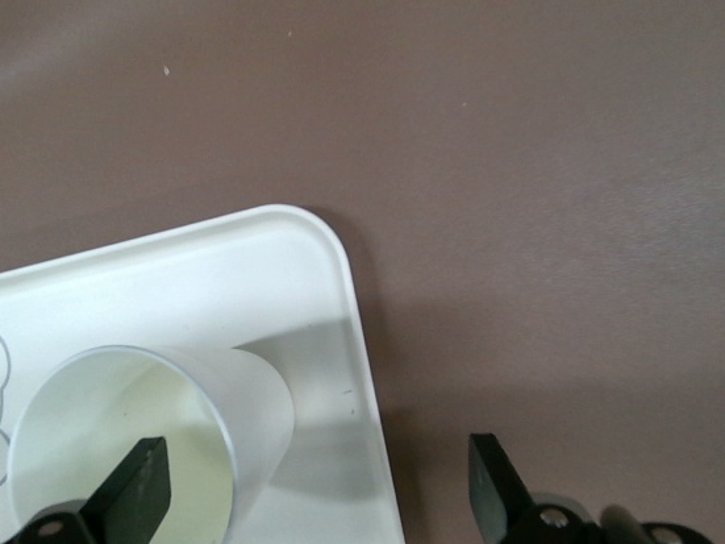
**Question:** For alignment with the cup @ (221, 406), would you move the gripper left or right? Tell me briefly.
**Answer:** The cup @ (221, 406)? left.

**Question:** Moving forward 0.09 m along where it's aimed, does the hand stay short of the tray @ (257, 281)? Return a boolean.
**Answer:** false

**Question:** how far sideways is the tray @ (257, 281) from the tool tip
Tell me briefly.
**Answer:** Around 0.031 m left.

